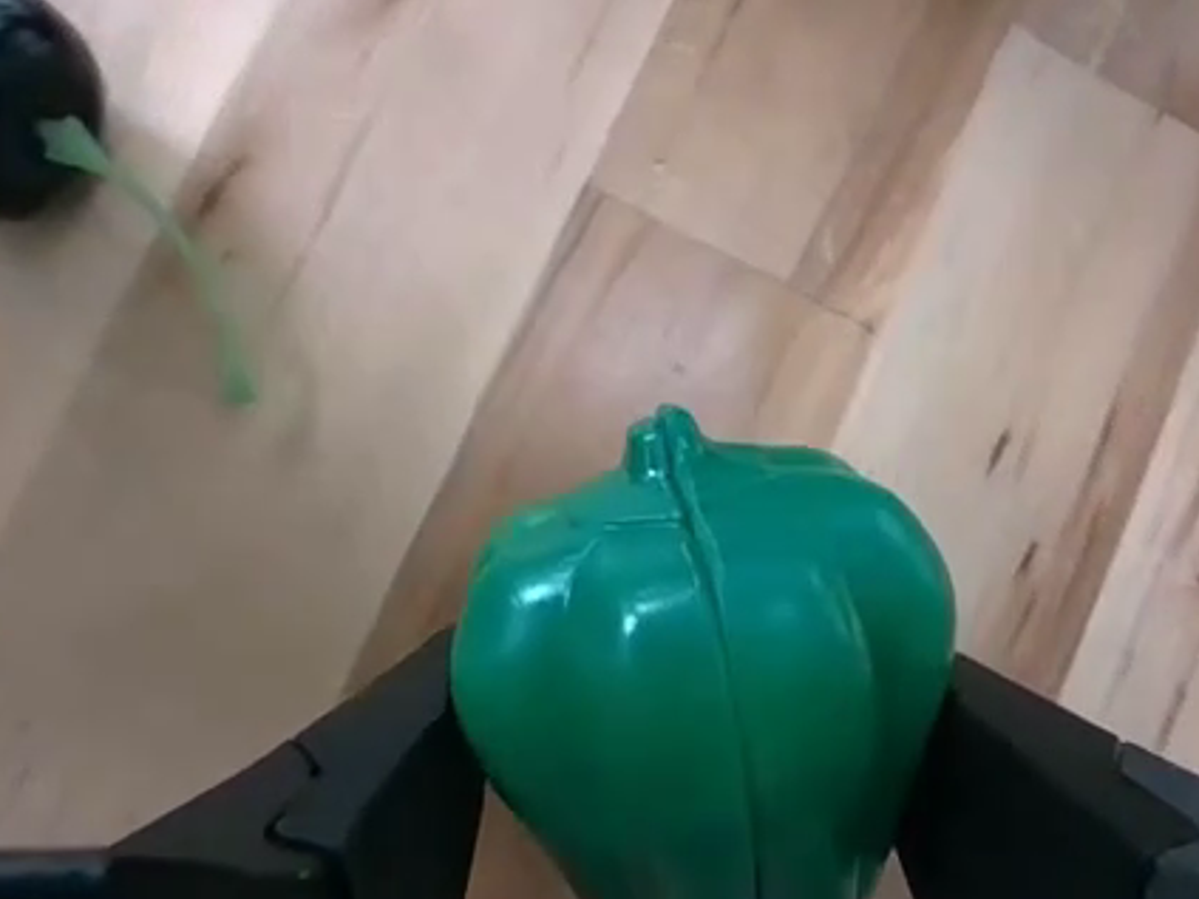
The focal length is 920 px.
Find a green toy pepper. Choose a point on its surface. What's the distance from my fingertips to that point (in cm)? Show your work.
Where the fingertips would meet: at (694, 673), depth ~ 11.0 cm
Green toy pepper: at (701, 650), depth ~ 7.3 cm
Forward = object depth - fingertip depth = 7.3 - 11.0 = -3.7 cm
Right of the fingertips ~ -0.3 cm
Down from the fingertips ~ -0.8 cm
Total distance = sqrt(forward**2 + right**2 + down**2) = sqrt((-3.7)**2 + (-0.3)**2 + (-0.8)**2) = 3.8 cm
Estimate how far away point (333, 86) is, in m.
0.115
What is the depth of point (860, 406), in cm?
12.3
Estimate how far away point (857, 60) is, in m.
0.126
